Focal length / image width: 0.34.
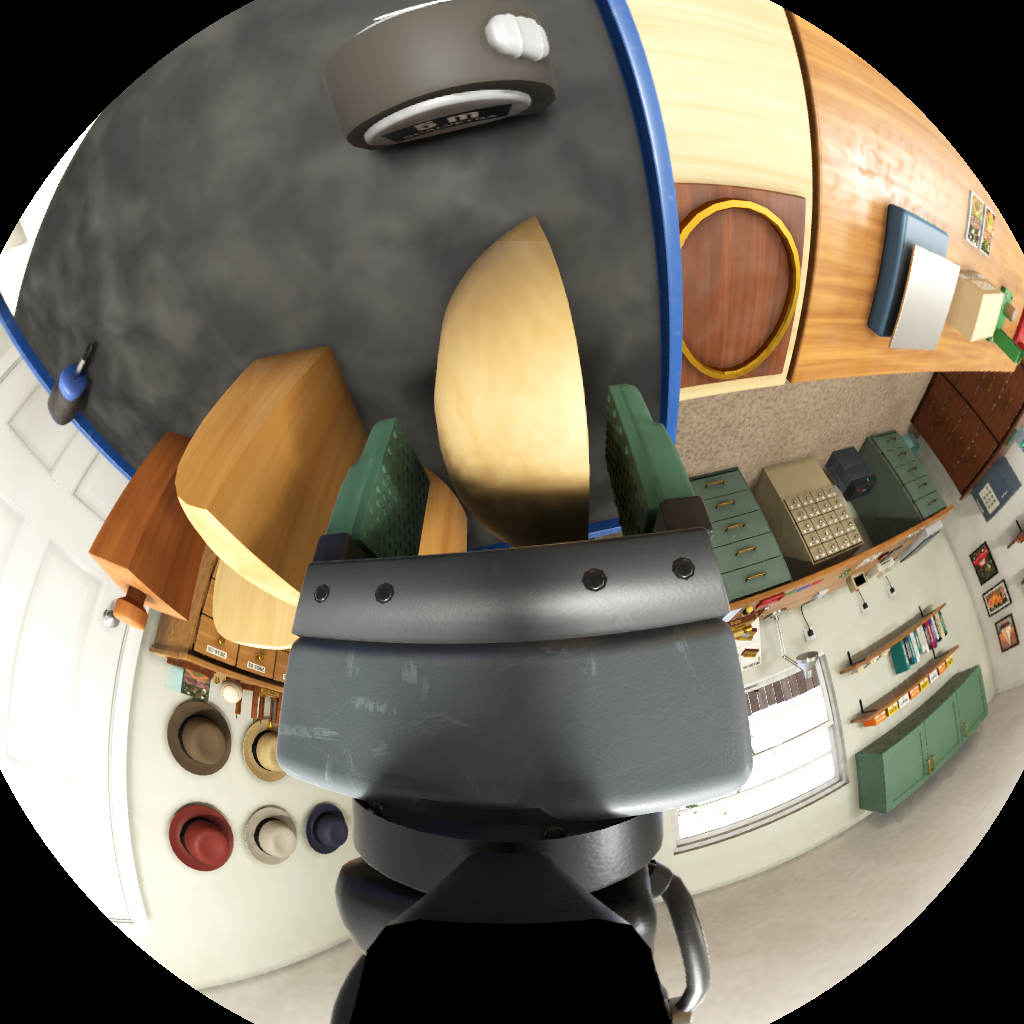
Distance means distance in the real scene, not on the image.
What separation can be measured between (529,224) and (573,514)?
0.384 feet

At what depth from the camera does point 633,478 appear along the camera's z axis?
0.091 metres

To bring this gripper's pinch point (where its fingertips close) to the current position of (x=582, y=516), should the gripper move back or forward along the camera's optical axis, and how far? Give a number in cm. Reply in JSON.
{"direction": "back", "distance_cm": 3.3}

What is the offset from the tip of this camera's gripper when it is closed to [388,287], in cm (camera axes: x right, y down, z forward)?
(-5.7, -7.8, 0.4)

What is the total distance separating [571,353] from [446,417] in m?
0.047

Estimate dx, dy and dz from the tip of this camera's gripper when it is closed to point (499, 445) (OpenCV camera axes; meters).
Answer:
(-0.001, 0.012, -0.044)

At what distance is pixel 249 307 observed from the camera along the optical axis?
0.122 m

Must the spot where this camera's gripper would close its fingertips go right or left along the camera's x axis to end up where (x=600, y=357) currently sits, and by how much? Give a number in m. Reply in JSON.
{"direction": "right", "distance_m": 0.051}

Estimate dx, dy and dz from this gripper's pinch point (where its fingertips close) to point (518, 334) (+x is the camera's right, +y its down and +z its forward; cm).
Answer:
(0.3, -1.4, -5.4)

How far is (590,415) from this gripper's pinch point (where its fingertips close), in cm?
10.1

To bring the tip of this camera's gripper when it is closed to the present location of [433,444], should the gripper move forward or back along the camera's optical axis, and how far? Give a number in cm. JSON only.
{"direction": "forward", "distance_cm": 9.1}

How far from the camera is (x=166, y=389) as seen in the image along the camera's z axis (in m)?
0.141

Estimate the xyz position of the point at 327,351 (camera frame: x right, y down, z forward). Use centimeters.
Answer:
(-9.7, -8.4, 15.0)

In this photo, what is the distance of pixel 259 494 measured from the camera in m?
0.105

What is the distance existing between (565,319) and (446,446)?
0.176 ft

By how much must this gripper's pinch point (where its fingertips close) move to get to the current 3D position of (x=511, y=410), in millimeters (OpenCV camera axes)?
(2, 4, -50)

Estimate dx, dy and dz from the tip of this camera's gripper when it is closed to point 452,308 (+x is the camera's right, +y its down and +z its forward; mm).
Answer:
(-23, -56, -4)

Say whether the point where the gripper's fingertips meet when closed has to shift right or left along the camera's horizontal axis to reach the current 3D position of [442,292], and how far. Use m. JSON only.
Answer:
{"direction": "left", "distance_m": 0.031}

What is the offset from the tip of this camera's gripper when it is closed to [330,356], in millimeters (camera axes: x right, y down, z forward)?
(-95, -55, 25)

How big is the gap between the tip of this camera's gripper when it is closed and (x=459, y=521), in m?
0.144
